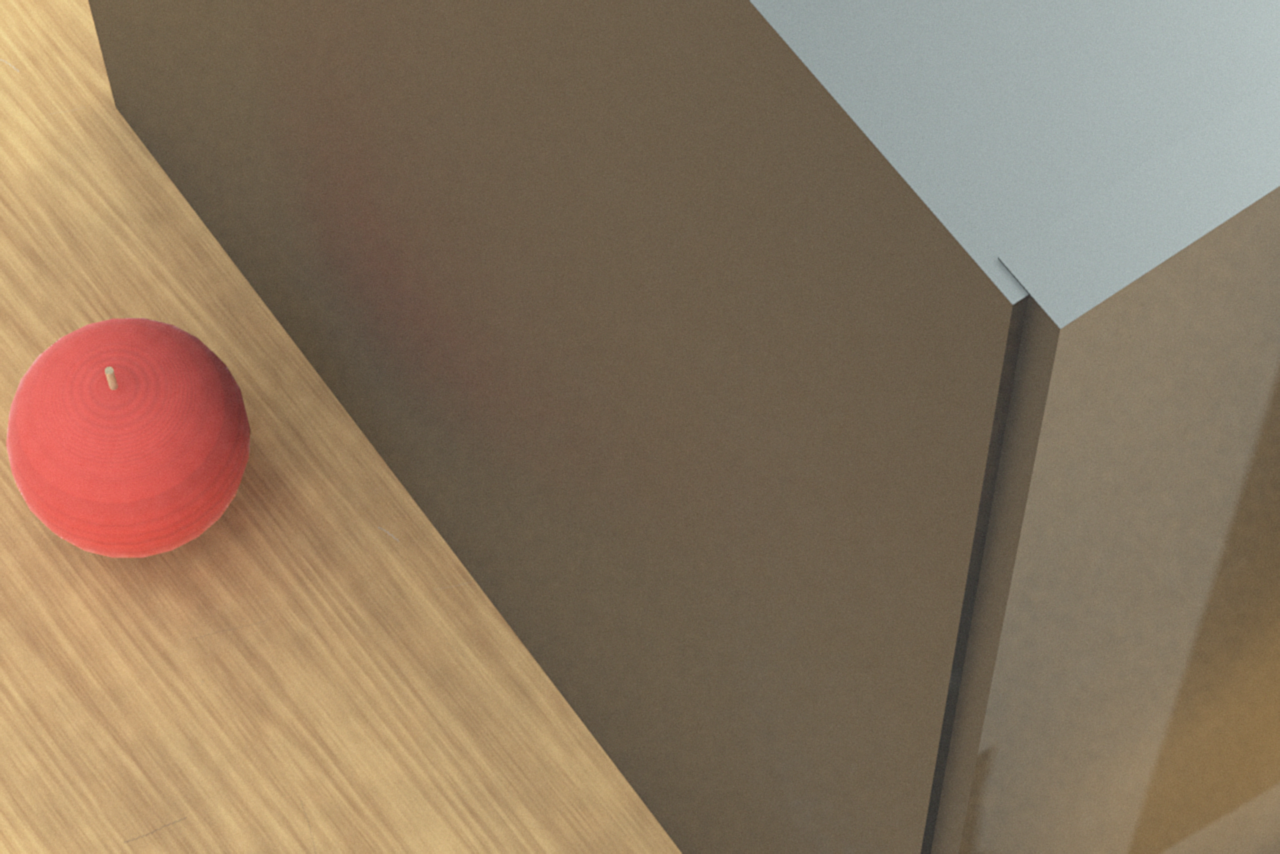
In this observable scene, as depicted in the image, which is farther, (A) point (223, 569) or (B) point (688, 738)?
(A) point (223, 569)

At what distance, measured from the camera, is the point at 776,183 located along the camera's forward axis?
700mm

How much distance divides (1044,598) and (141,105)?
51.6 centimetres

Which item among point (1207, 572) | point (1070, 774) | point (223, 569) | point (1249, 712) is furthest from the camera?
point (223, 569)

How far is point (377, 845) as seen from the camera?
1100mm

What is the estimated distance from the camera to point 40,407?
1.097 m

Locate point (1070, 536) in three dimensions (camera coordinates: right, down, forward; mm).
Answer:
(84, 21, 722)

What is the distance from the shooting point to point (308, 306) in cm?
112.7

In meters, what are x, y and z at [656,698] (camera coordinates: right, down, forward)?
(0.005, 0.075, 1.016)

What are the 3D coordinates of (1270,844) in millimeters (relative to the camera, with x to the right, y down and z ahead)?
(183, 121, 1069)

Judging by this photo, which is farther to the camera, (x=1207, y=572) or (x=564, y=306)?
(x=564, y=306)

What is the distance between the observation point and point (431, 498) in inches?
44.36

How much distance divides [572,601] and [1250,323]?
38.1 centimetres

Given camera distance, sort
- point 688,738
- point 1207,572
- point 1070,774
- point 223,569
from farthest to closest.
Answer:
point 223,569
point 688,738
point 1070,774
point 1207,572

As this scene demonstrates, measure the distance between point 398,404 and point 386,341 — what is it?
0.037 meters

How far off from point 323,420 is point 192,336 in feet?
0.201

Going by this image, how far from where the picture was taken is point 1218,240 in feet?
2.108

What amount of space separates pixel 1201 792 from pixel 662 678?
147mm

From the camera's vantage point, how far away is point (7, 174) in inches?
47.46

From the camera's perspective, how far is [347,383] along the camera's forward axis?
1.140m

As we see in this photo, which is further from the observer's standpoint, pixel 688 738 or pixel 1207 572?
pixel 688 738

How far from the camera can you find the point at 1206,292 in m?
0.660

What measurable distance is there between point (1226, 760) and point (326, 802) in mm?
291
